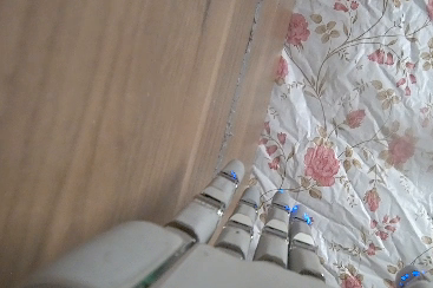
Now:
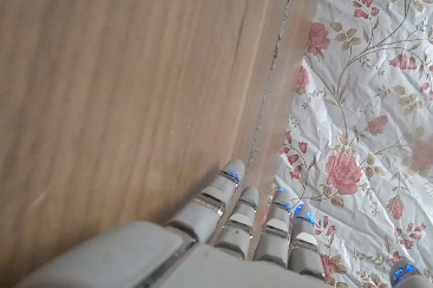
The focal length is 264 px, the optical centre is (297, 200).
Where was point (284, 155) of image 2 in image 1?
[263, 145]
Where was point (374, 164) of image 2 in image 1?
[352, 157]
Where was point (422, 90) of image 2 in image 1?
[399, 85]
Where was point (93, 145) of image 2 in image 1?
[29, 91]
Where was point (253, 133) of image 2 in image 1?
[226, 117]
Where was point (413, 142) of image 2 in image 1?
[390, 136]
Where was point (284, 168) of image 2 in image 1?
[263, 158]
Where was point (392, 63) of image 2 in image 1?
[370, 57]
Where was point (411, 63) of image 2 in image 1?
[388, 58]
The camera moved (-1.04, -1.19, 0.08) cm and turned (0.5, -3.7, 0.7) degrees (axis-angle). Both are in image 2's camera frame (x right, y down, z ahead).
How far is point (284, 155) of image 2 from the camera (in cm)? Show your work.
In image 1: (263, 145)
Lens distortion: small, but non-square pixels can throw off triangulation
Estimated depth ≈ 55.5 cm
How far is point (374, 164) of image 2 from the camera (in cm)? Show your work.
In image 1: (352, 157)
Lens distortion: small
Without the rotation = (352, 157) rotated by (-0.5, 3.7, -0.7) degrees = (369, 158)
Shift in y = 158 − 164 = -6 px, too small to triangulate
Estimated depth ≈ 55.7 cm
